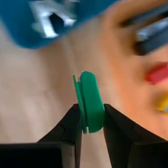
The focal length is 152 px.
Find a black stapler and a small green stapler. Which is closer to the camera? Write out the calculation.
Black stapler: at (165, 30), depth ≈ 19.3 cm
Small green stapler: at (88, 103), depth ≈ 9.7 cm
Depths: 9.7 < 19.3
Closer: small green stapler
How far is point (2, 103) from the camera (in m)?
0.206
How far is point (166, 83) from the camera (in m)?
0.233
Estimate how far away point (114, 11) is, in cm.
20.9
